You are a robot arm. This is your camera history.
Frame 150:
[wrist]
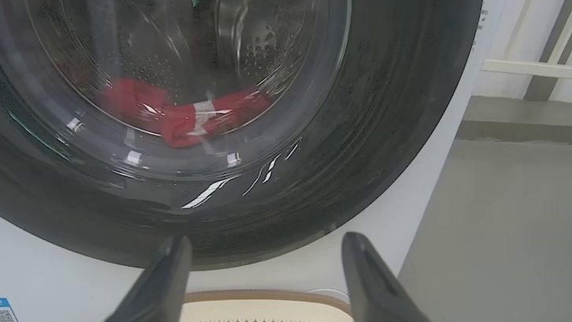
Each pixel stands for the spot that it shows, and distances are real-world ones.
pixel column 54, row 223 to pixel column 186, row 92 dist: 19.4 centimetres
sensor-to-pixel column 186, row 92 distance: 43.1 centimetres
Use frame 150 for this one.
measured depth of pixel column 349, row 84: 33.0 centimetres
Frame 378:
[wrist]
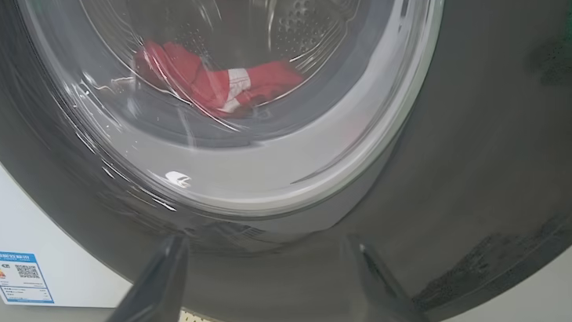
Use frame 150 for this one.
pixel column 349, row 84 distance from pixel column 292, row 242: 16.5 centimetres
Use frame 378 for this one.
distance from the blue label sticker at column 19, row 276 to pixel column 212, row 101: 36.1 centimetres
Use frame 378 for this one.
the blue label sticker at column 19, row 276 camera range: 48.1 centimetres
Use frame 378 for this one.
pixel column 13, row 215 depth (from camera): 42.0 centimetres
